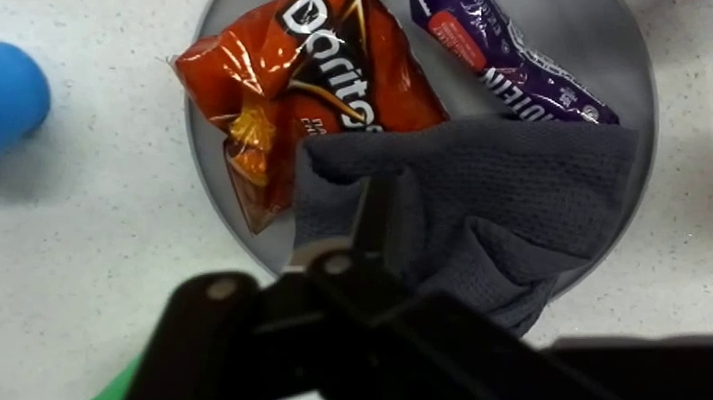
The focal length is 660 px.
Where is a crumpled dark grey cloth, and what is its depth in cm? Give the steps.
Pixel: (481, 193)
Endpoints: (296, 216), (620, 233)
Size in the image = sqrt((620 - 296)^2 + (233 - 216)^2) = 324 px
Actual size: about 16.6 cm
Distance from the camera = focal length * actual size / size in the image = 660 * 16.6 / 324 = 33.8 cm
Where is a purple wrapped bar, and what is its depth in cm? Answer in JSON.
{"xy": [491, 31], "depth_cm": 33.1}
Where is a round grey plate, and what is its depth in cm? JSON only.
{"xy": [591, 13], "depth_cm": 34.4}
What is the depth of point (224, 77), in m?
0.319
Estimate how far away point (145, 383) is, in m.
0.084
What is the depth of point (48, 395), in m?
0.477
